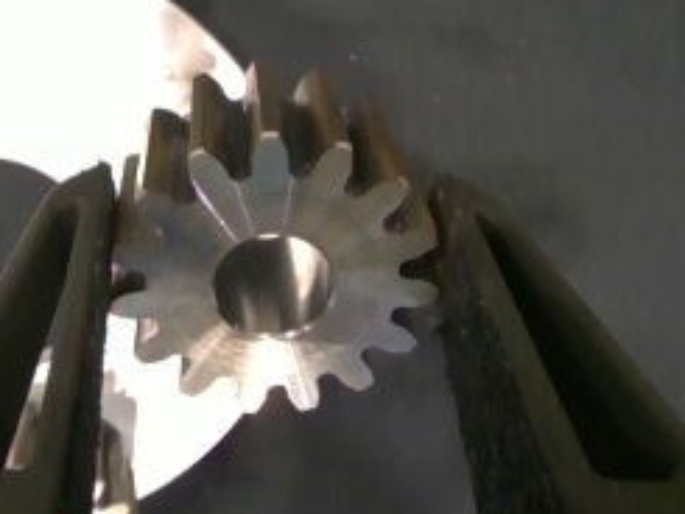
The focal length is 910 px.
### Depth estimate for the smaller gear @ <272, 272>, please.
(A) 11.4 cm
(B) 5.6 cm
(A) 11.4 cm

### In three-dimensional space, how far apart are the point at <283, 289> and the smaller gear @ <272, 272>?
0.3 cm

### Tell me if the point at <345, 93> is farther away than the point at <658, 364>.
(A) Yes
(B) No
(B) No

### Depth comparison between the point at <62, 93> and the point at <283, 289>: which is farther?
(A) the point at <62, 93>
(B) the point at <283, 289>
(A) the point at <62, 93>

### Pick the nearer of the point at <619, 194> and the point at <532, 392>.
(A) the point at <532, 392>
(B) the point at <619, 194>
(A) the point at <532, 392>

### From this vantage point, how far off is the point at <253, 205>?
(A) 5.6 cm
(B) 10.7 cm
(B) 10.7 cm

